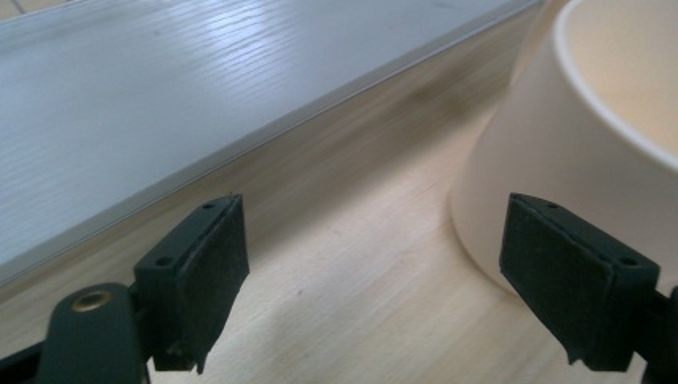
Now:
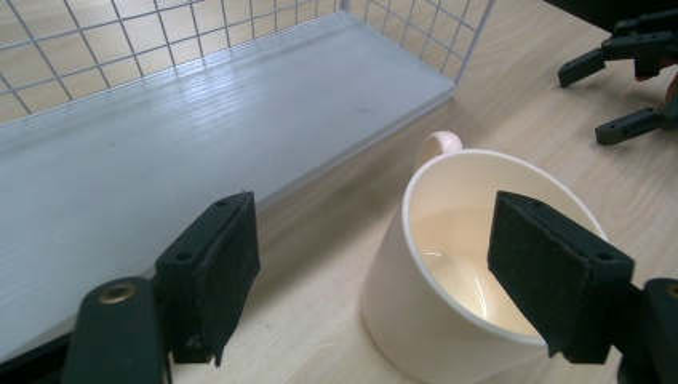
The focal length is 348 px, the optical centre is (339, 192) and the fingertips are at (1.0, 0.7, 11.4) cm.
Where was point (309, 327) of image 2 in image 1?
[386, 236]
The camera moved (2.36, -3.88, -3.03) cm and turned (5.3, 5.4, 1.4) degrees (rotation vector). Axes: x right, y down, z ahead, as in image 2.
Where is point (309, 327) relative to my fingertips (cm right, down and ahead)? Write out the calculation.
Match in image 1: (386, 236)
Lens distortion: small
Corrected for the turn = (386, 236) rotated by (-5.3, -5.4, -1.4) degrees = (355, 268)
Disparity in y = 268 - 327 = -59 px
Pixels from centre = 268 - 192 = 76 px
Depth = (focal length * move down - pixels from centre * move ahead) / disparity = (348 * (-3.88) - 76 * (-3.03)) / (-59) = (-1350.24 - (-230.28)) / (-59) = -1119.96 / (-59) = 19.0 cm
Right of the camera = (x - centre x) * depth / focal length = (309 - 339) * 19.0 / 348 = -1.6 cm
Down from the camera = (y - centre y) * depth / focal length = (327 - 192) * 19.0 / 348 = 7.4 cm
Offset = (right, down, depth) - fingertips = (-1.6, 7.4, 19.0) - (1.0, 0.7, 11.4) = (-2.6, 6.7, 7.6) cm
Between the fingers? no
